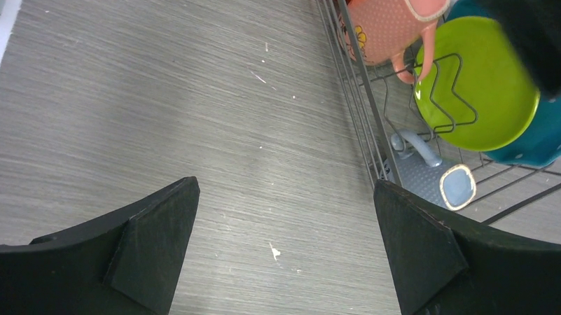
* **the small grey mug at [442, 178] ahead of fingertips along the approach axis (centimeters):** 8.2
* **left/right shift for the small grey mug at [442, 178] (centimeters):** right 15.0
